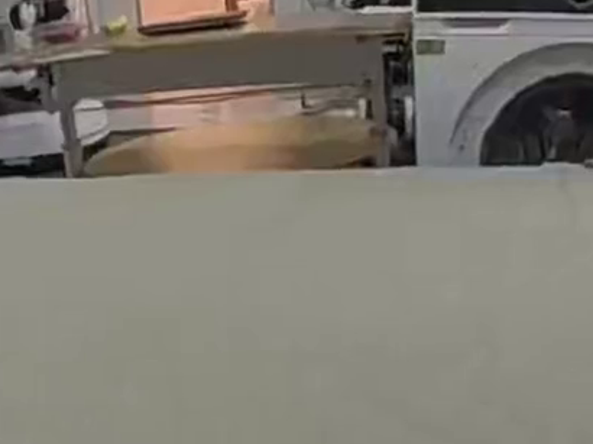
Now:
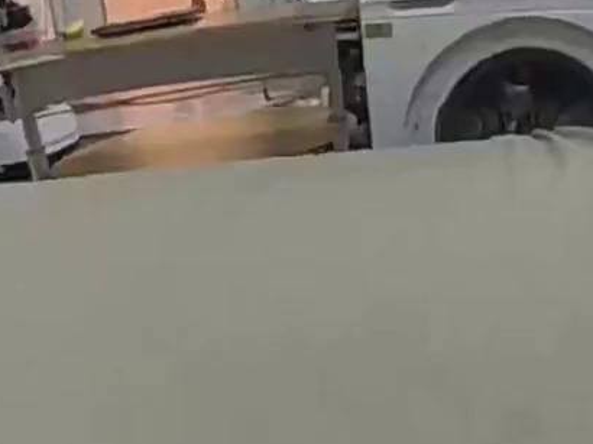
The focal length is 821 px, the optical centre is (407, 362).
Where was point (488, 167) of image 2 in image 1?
[544, 194]
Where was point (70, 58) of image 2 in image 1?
[113, 54]
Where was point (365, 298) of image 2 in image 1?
[433, 324]
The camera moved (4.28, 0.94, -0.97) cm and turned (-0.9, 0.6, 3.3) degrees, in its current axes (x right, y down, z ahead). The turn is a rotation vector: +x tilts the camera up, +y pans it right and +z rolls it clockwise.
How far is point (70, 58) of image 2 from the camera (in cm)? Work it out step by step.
Same point in image 1: (113, 54)
Lens distortion: too large to triangulate
Estimated depth ≈ 151.2 cm
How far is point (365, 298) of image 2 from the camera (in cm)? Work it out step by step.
Same point in image 1: (433, 324)
Lens distortion: small
Without the rotation = (433, 324) rotated by (0.9, -0.6, -3.3) degrees = (422, 310)
Parallax in x = 422 - 365 = 57 px
Pixels from centre = 422 - 407 = 15 px
Depth = (focal length · move right - pixels from centre · move ahead) / parallax = (821 · 4.28 - 15 · (-0.97)) / 57 = (3513.88 - (-14.55)) / 57 = 3528.43 / 57 = 61.9 cm
